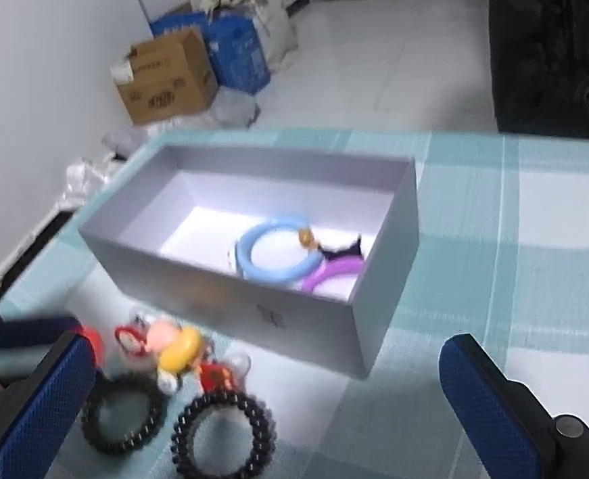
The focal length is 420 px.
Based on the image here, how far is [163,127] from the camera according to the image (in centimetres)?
116.4

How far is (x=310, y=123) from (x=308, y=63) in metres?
0.498

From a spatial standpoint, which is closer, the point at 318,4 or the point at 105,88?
the point at 105,88

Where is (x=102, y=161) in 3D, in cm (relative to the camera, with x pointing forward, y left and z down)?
(120.9, 60.8, -24.4)

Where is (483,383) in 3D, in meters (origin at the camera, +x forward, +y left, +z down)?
(0.083, -0.043, 0.033)

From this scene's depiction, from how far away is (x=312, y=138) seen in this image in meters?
0.368

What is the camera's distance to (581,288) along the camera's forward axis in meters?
0.190

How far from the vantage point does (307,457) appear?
0.563 ft

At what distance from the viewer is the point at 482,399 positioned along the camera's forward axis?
83 millimetres

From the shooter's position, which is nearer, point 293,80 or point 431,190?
point 431,190

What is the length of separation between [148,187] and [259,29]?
4.434ft

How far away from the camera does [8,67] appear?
84.9 cm

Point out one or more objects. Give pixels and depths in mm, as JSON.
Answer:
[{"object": "box", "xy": [260, 245], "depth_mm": 279}]

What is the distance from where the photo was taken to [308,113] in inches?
50.50

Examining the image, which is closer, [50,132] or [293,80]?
[50,132]

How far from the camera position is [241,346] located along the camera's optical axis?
0.225 meters

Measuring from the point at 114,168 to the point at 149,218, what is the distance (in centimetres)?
91.6

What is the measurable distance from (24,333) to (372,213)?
20.3 cm
